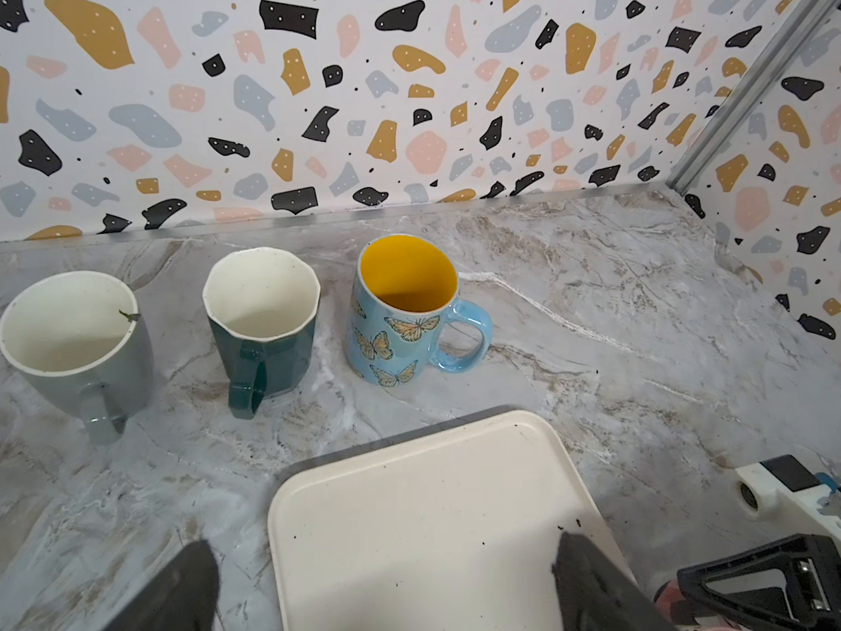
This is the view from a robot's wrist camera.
[request] If someone slid the grey mug at (75, 341) farther out on the gripper's same side, would it move right or left as seen by the camera?
a: left b: right
[reply] a
[request] If the image were wrongly displayed as its mirror image, which way would one look from the dark green mug at (263, 289) to find the blue butterfly mug at (404, 262), left or right?
a: right b: left
[reply] b
[request] A speaker who always confuses left and right asks for 'the left one' of the grey mug at (75, 341) and the dark green mug at (263, 289) in this picture. Which do they actually want, the dark green mug at (263, 289) or the grey mug at (75, 341)?
a: the grey mug b: the dark green mug
[reply] b
